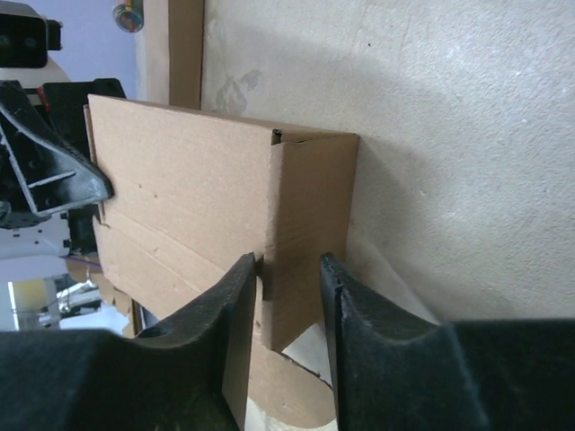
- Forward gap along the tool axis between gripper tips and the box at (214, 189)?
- 1.2 in.
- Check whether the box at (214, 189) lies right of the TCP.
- No.
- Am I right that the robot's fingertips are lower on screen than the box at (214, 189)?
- Yes.
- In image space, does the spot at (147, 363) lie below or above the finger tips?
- Below.
